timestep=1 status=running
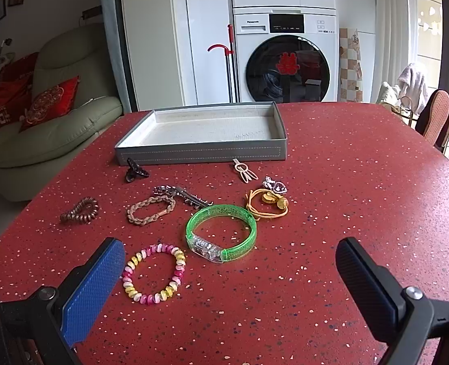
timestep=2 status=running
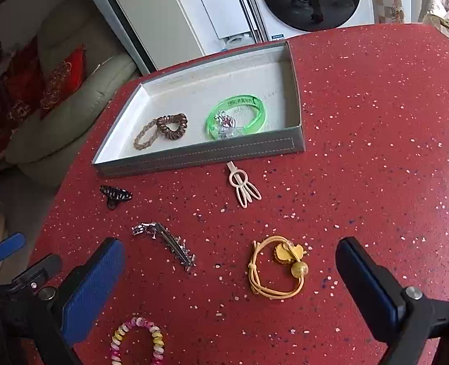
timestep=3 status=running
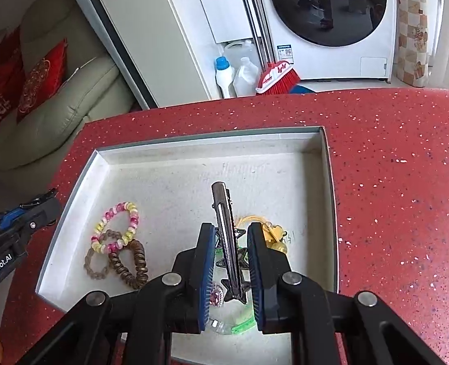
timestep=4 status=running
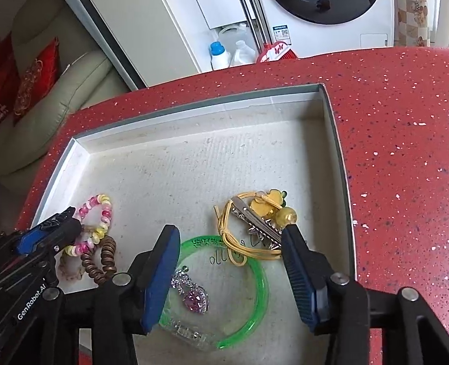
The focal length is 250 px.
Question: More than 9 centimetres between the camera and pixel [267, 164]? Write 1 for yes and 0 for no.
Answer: 1

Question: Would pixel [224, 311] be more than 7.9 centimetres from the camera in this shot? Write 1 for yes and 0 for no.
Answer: 1

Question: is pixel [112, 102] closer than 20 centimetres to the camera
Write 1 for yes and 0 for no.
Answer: 0

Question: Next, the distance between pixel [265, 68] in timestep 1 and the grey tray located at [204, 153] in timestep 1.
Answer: 112.3 centimetres

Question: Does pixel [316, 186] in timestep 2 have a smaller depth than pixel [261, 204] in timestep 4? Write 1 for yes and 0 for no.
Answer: 0

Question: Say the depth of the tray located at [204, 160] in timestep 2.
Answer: 28.4 centimetres

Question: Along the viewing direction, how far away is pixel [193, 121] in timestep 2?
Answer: 35.1 centimetres

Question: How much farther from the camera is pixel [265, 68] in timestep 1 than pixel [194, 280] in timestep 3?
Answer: 123.0 centimetres

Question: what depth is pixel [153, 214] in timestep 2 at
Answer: 27.8 centimetres

